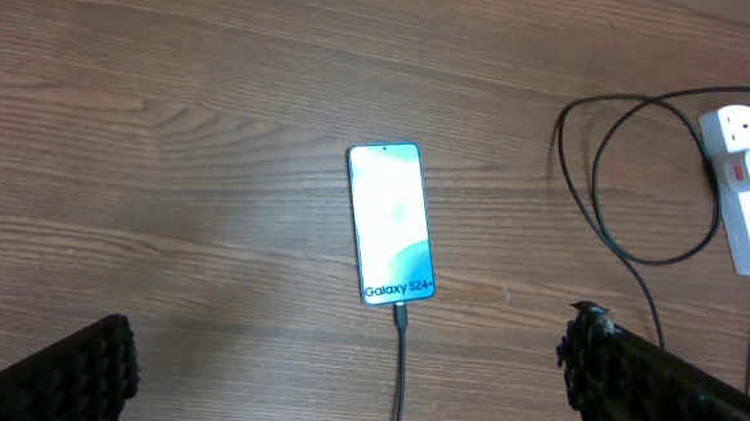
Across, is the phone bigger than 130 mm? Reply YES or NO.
NO
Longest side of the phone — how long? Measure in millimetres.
About 155 mm
